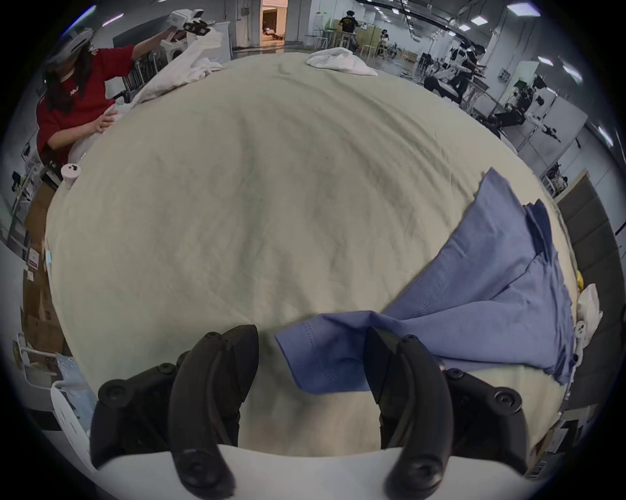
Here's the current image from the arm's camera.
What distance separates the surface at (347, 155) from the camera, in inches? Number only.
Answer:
7
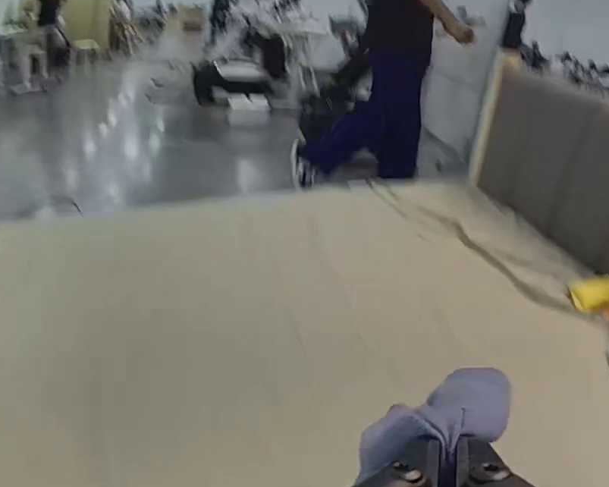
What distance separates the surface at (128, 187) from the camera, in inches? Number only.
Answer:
88
